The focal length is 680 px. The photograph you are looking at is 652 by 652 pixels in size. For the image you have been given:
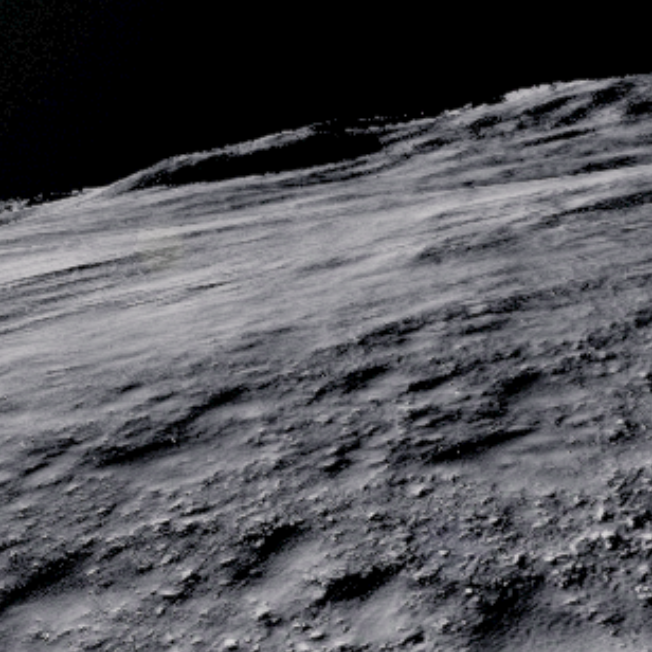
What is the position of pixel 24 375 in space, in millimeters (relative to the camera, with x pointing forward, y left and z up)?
(12947, 5954, -1017)

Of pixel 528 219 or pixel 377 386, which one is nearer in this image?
pixel 377 386

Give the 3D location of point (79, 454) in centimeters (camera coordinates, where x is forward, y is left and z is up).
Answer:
(874, 330, -173)

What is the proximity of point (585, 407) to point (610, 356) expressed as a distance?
1.58 meters

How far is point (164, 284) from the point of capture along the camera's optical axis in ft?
70.6

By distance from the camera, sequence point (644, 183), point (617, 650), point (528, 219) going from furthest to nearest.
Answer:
point (644, 183), point (528, 219), point (617, 650)

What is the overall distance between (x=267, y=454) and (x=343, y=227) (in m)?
21.9

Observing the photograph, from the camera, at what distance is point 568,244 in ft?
54.8

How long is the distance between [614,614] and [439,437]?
3109 millimetres

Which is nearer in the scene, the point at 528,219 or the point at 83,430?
the point at 83,430

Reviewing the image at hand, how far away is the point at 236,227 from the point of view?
3773 cm

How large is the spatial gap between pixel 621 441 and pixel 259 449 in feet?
12.8

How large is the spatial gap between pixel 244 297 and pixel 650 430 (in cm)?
1153

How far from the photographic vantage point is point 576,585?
4.97 m

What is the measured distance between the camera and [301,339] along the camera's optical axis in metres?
12.1

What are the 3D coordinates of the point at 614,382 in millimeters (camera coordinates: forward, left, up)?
(8242, -3408, -706)

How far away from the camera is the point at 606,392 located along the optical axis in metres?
8.00

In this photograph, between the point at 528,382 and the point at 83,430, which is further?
the point at 83,430

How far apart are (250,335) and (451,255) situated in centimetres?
721

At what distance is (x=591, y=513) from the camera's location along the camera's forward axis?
579 centimetres

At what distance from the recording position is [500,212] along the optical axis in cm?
2518

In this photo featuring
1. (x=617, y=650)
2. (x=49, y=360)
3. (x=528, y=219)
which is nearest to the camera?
(x=617, y=650)

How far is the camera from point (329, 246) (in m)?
23.8
